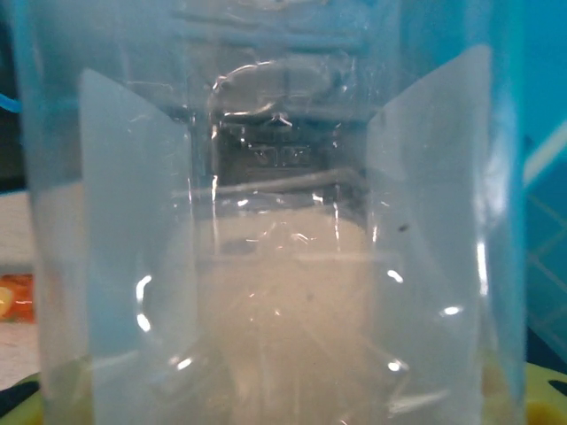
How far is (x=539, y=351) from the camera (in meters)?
0.261

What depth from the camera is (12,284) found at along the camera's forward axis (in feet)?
1.354

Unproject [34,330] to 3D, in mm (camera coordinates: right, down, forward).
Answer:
(-324, 148, 443)

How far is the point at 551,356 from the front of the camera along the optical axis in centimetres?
25.6

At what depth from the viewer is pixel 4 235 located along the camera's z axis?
522 mm

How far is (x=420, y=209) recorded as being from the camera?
17.7 cm

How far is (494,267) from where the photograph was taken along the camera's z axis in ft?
0.607

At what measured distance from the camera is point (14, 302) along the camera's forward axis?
1.333 feet

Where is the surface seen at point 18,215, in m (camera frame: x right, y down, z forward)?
(-0.427, -0.001, 0.550)

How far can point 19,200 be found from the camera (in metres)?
0.570

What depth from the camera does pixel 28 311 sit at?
1.354ft

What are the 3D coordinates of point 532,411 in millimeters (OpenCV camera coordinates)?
(39, 31, 54)
